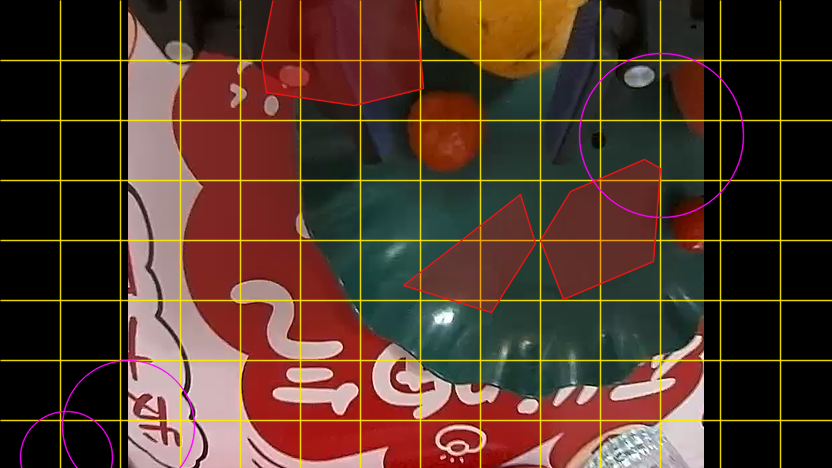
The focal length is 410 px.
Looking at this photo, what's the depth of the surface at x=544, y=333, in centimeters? about 18.2 centimeters
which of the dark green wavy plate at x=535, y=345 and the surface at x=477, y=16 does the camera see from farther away the dark green wavy plate at x=535, y=345
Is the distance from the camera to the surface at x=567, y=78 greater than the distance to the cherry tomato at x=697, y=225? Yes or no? no
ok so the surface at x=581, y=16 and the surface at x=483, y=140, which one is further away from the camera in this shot the surface at x=483, y=140
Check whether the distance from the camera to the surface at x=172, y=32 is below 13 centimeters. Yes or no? yes
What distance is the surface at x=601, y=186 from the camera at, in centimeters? about 16.9 centimeters
